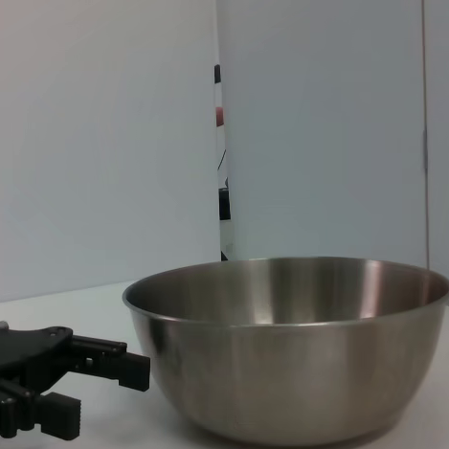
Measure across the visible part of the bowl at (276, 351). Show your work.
Real size: about 18.0 cm
Edge pixels: (144, 351), (434, 351)
Apparent size = 434 - 144 = 290 px
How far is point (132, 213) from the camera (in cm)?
94.1
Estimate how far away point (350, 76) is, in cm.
75.8
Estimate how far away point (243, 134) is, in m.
0.963
